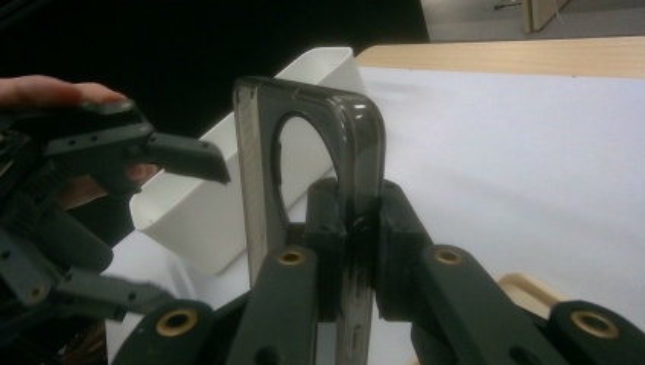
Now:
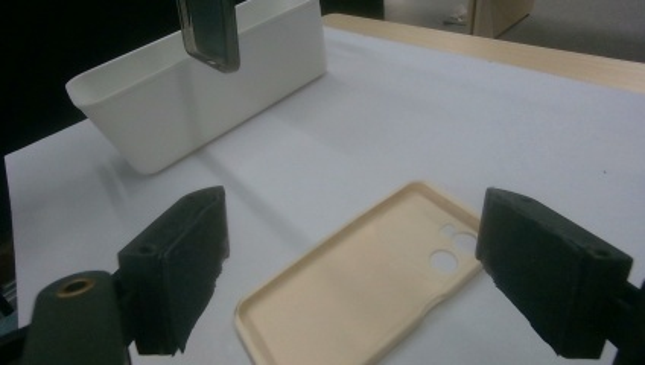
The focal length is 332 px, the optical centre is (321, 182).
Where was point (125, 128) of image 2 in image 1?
[185, 239]
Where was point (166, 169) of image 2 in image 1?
[231, 265]
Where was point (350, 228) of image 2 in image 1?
hidden
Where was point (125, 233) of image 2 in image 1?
hidden
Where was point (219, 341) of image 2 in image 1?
out of view
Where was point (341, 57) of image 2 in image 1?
[390, 102]
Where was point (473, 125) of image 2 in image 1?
[574, 173]
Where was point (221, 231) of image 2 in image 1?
on the gripper
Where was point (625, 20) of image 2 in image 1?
out of view
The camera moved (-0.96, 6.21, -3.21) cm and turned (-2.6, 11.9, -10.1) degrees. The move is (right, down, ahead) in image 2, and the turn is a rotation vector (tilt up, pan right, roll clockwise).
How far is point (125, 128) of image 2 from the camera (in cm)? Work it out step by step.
Same point in image 1: (185, 239)
Lens distortion: small
With the camera's turn undone = (185, 239) rotated by (2.6, -11.9, 10.1) degrees = (89, 196)
Disparity in y = 196 - 128 = 68 px
Pixels from centre = 196 - 182 = 14 px
Depth = (focal length · move down - pixels from centre · move ahead) / disparity = (332 · 6.21 - 14 · (-3.21)) / 68 = (2061.72 - (-44.94)) / 68 = 2106.66 / 68 = 31.0 cm
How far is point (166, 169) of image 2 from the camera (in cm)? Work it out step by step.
Same point in image 1: (231, 265)
Lens distortion: small
With the camera's turn undone = (231, 265) rotated by (2.6, -11.9, 10.1) degrees = (140, 231)
Disparity in y = 231 - 169 = 62 px
Pixels from centre = 231 - 182 = 49 px
Depth = (focal length · move down - pixels from centre · move ahead) / disparity = (332 · 6.21 - 49 · (-3.21)) / 62 = (2061.72 - (-157.29)) / 62 = 2219.01 / 62 = 35.8 cm
